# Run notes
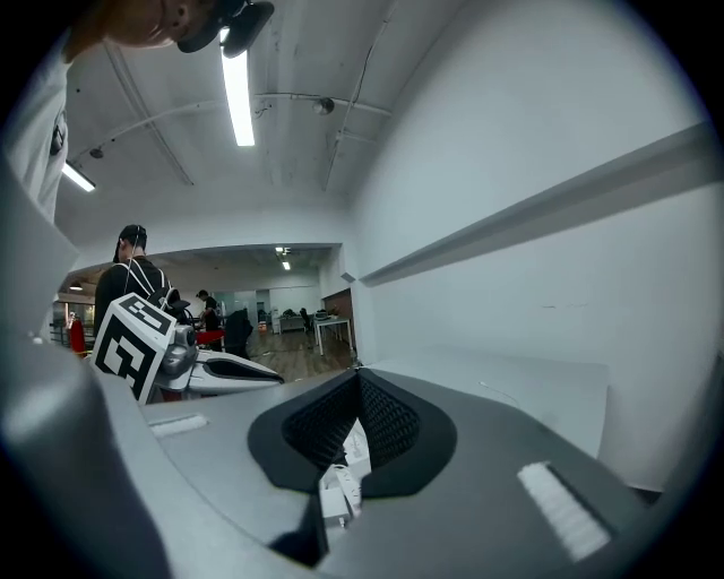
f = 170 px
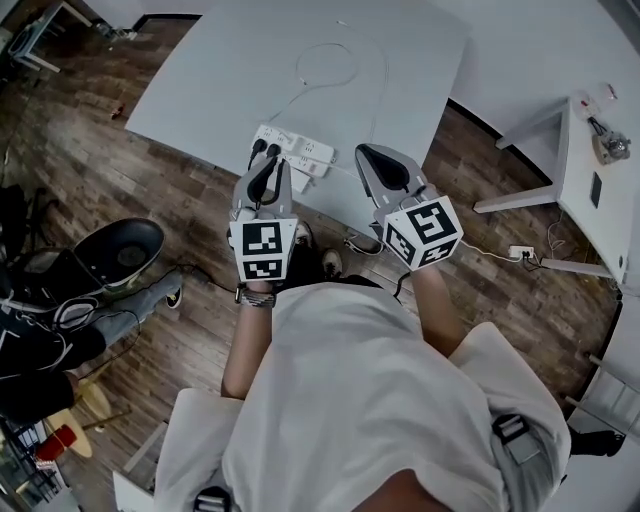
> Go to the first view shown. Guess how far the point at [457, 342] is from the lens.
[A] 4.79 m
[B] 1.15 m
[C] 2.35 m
[B] 1.15 m
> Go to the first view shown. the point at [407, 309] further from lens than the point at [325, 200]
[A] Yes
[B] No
[B] No
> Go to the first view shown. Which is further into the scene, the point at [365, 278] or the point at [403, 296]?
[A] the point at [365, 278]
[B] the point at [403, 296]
[A] the point at [365, 278]
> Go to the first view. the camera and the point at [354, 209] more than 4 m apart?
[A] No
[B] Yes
[A] No
